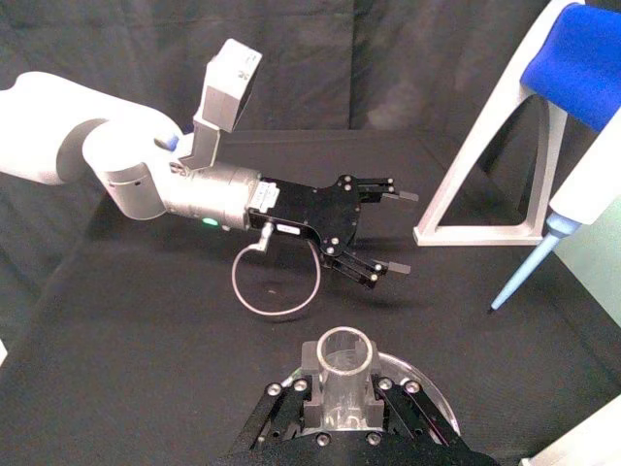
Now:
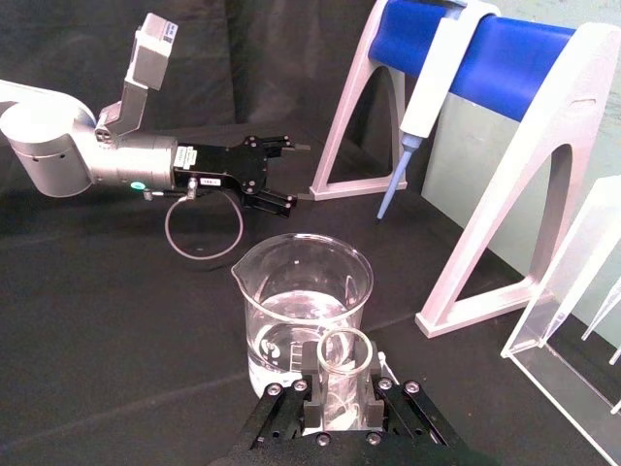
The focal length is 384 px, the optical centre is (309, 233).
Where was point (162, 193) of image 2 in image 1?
[236, 230]
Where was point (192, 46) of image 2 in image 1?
[313, 43]
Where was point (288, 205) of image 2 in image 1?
[374, 276]
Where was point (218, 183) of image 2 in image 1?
[297, 231]
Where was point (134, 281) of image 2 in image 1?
[196, 318]
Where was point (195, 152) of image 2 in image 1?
[277, 191]
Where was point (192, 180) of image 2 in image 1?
[267, 225]
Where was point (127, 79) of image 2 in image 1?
[197, 117]
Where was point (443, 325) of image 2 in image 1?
out of view
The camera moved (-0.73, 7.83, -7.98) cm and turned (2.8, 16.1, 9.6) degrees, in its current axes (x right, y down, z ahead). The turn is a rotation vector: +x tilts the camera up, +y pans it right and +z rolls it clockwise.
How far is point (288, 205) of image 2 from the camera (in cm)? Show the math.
Match in image 1: (374, 276)
Lens distortion: small
Corrected for the turn = (374, 276) rotated by (-2.8, -16.1, -9.6) degrees = (274, 292)
Shift in y = 292 − 205 = 87 px
Pixels from centre = 292 − 233 = 59 px
Depth = (focal length × move down − pixels from centre × move ahead) / shift = (384 × 7.83 − 59 × (-7.98)) / 87 = (3006.72 − (-470.82)) / 87 = 3477.54 / 87 = 40.0 cm
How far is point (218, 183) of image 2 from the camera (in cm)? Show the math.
Match in image 1: (297, 231)
Lens distortion: small
Corrected for the turn = (297, 231) rotated by (-2.8, -16.1, -9.6) degrees = (187, 262)
Shift in y = 262 − 183 = 79 px
Pixels from centre = 262 − 233 = 29 px
Depth = (focal length × move down − pixels from centre × move ahead) / shift = (384 × 7.83 − 29 × (-7.98)) / 79 = (3006.72 − (-231.42)) / 79 = 3238.14 / 79 = 41.0 cm
